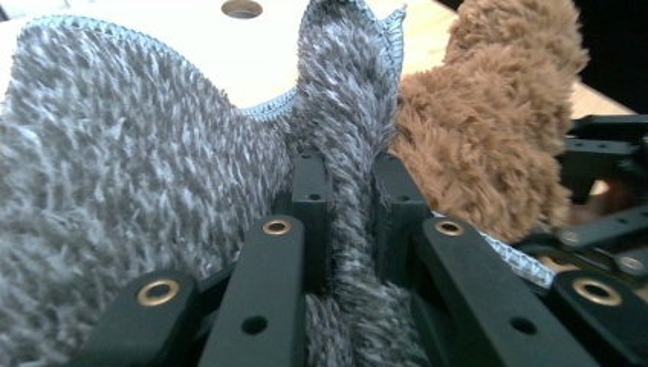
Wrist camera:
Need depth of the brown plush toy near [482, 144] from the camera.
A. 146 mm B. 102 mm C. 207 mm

A. 146 mm

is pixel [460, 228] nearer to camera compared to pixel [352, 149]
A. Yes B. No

A. Yes

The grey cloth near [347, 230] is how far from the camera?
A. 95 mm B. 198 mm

A. 95 mm

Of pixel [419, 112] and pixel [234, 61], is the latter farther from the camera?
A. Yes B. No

A. Yes

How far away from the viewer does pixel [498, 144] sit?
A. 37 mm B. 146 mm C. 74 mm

B. 146 mm

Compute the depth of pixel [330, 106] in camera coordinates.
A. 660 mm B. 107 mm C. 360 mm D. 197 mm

B. 107 mm

